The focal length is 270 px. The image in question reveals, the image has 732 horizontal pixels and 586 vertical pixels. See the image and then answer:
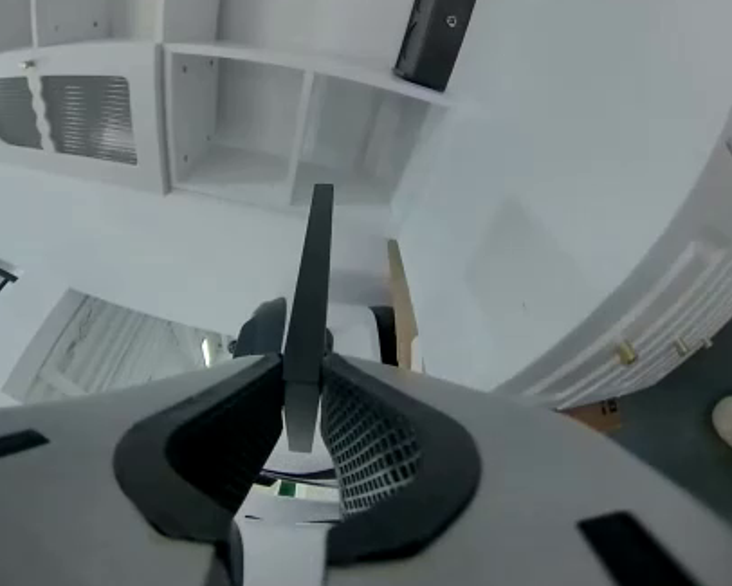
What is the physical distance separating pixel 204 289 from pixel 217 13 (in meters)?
1.020

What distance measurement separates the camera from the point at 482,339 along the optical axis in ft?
0.976

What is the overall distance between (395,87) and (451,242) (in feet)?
0.837

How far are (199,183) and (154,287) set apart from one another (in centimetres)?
91.3

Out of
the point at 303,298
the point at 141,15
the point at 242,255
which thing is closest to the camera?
the point at 303,298

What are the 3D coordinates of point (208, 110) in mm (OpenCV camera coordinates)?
(-341, -397, 443)

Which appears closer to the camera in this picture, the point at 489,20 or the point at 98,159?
the point at 489,20

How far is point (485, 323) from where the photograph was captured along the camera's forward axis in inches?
11.68

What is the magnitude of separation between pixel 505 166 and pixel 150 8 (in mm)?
765

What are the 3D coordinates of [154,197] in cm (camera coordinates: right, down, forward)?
(-68.2, -28.5, 67.0)

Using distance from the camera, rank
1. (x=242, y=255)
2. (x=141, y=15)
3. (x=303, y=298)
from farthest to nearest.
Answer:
(x=242, y=255) > (x=141, y=15) > (x=303, y=298)

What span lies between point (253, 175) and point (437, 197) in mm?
388

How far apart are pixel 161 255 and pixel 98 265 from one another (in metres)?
0.471

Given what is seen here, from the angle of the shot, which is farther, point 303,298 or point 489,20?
point 489,20

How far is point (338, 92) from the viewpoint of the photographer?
0.521 meters

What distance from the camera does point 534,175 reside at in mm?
242

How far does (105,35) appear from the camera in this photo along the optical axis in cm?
25.0

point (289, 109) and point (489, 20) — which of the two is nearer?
point (489, 20)

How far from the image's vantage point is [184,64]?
0.284 meters

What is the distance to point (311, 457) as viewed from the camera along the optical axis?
0.675 meters

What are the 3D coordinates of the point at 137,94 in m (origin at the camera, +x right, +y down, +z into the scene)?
(-0.363, -0.310, 0.262)

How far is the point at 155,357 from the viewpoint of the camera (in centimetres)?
295.4

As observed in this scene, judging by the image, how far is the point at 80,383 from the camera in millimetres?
1473
